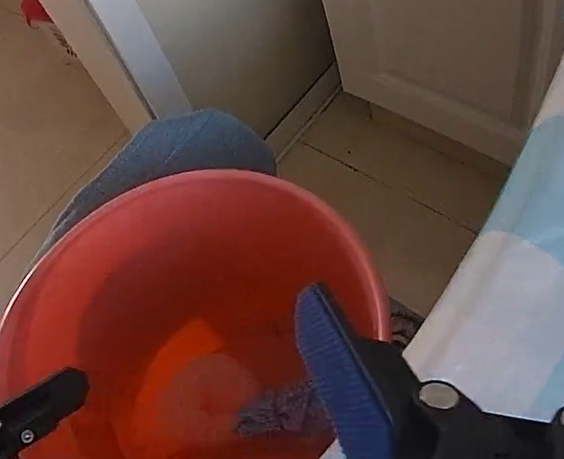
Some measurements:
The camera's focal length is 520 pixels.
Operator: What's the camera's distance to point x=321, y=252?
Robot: 0.294 m
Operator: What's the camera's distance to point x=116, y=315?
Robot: 0.360 m
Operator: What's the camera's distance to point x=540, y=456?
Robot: 0.078 m
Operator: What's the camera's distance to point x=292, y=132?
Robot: 0.935 m
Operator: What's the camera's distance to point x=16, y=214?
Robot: 1.051 m
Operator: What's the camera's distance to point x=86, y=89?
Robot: 1.213 m
